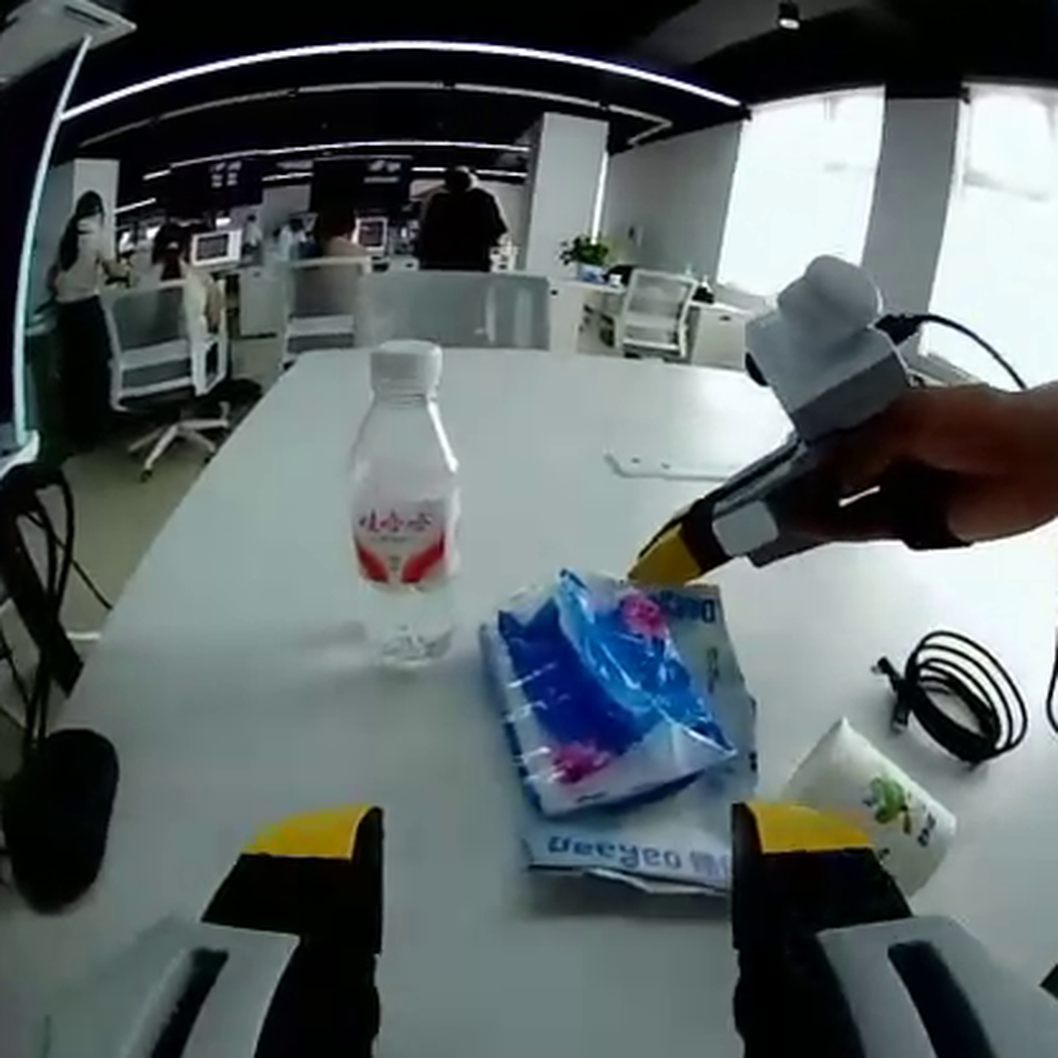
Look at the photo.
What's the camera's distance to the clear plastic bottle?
~9.2 inches
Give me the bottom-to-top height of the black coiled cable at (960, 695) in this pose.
~0.8 inches
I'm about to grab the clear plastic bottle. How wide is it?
~2.0 inches
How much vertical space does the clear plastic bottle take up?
~6.7 inches
